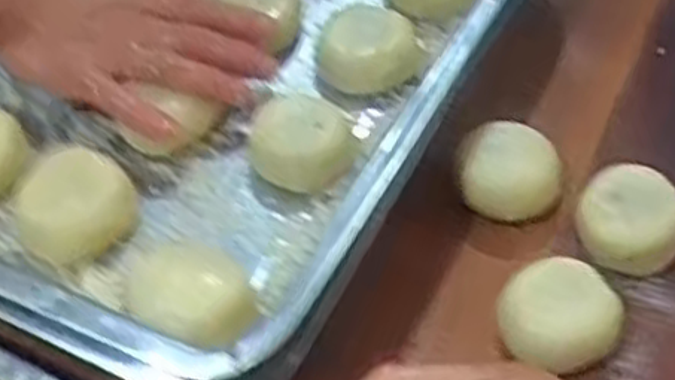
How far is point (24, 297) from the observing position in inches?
16.51

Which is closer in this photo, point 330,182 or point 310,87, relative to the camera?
point 330,182

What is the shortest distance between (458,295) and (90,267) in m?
0.183

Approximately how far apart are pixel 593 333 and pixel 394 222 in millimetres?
122

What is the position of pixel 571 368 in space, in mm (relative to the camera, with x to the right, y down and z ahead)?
(109, 83, 450)

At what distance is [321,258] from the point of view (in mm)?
412

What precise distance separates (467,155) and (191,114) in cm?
14.7

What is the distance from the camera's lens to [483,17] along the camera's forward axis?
526 millimetres

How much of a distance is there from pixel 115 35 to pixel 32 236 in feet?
0.382

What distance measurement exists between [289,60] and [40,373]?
0.240m

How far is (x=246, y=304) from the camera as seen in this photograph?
0.433 meters

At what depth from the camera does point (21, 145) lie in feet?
1.661

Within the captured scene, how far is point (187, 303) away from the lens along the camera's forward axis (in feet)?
1.398

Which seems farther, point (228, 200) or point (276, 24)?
point (276, 24)

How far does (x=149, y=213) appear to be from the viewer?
1.627 ft

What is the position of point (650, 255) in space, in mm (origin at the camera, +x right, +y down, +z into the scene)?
(156, 33, 479)

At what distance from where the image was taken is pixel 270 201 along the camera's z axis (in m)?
0.496

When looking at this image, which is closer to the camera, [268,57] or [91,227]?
[91,227]

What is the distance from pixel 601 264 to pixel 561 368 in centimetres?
6.3

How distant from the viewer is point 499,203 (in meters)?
0.509

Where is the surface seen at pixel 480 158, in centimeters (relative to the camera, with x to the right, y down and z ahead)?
(7.6, -1.7, 51.2)
